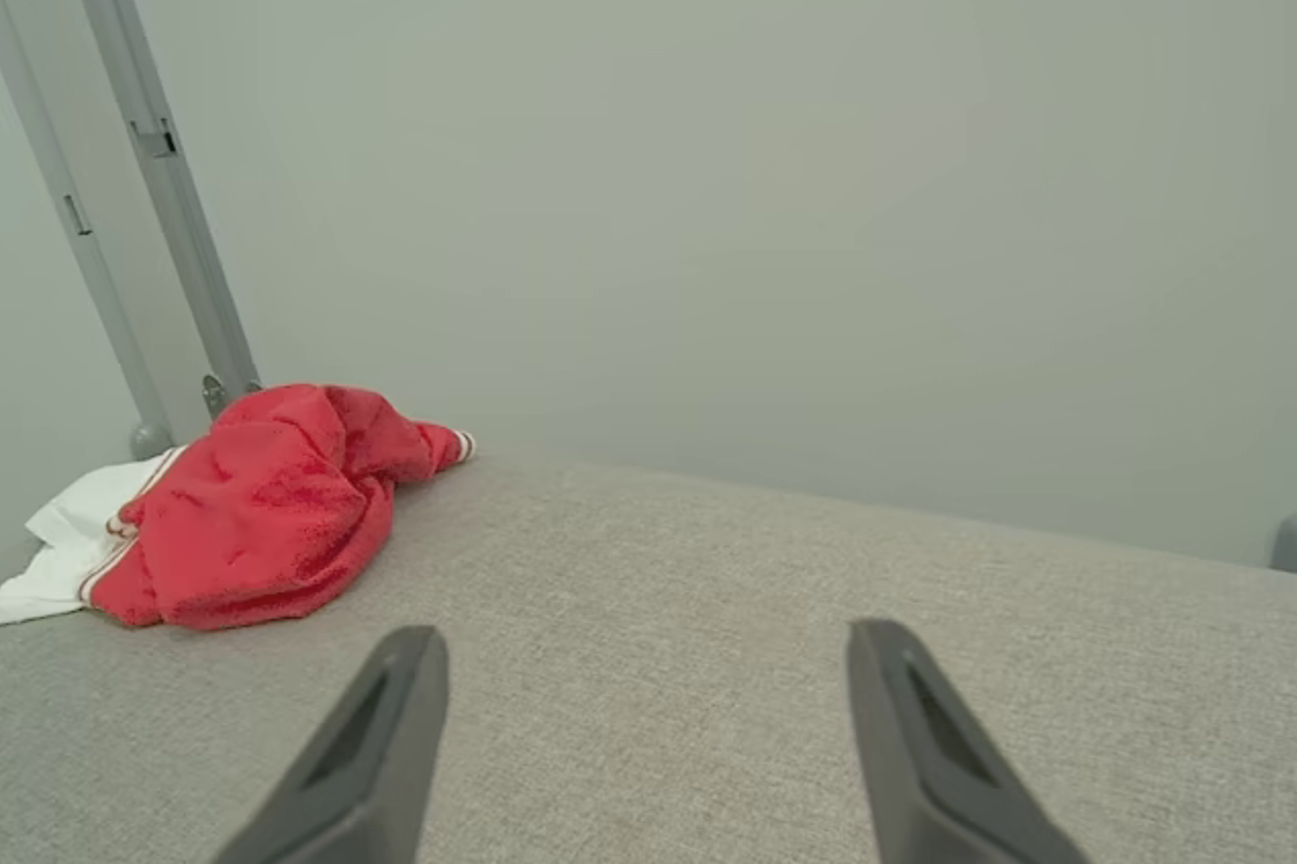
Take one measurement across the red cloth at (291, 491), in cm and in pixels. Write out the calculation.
Actual span ≈ 14.0 cm
Edge pixels: (157, 622), (386, 400)
Apparent span = √((386 - 157)² + (622 - 400)²) = 319 px
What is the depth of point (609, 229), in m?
0.774
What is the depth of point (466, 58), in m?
0.764
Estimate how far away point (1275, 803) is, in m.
0.260
